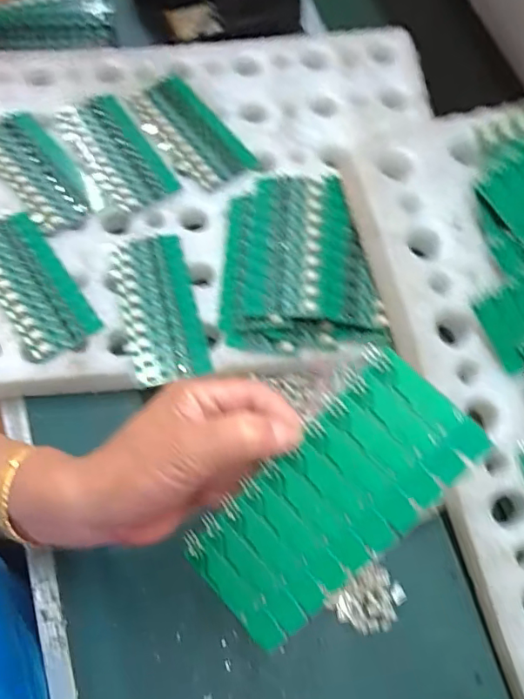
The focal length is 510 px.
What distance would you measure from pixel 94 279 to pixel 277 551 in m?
0.314

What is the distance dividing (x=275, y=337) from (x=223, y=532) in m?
0.220

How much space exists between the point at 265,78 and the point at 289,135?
74 mm

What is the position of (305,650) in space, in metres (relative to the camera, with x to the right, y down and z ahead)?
(0.032, 0.229, 0.351)

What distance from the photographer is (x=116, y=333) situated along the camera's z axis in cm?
42.7

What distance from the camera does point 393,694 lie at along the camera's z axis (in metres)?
0.341

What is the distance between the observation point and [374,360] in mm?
236

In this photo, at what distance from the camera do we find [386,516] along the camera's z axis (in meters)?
0.218

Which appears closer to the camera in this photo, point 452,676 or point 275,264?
point 452,676

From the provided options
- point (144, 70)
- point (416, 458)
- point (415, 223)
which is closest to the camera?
point (416, 458)

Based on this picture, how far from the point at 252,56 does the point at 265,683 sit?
59.7cm

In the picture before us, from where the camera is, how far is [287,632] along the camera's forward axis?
216 millimetres

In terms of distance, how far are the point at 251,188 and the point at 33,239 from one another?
20.0 cm

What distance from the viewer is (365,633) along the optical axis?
1.182 ft

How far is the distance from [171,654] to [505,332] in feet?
1.129

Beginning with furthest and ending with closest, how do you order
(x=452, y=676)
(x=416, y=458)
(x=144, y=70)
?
(x=144, y=70), (x=452, y=676), (x=416, y=458)

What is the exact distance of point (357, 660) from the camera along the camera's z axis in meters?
0.351

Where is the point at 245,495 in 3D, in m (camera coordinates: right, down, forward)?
(-0.009, 0.072, 0.237)

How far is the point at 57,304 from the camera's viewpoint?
1.408 feet

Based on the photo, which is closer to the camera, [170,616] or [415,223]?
[170,616]

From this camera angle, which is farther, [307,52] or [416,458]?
[307,52]

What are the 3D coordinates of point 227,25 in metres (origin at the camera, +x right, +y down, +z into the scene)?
(-0.043, -0.342, 0.637)

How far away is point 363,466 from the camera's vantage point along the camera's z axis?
0.745ft
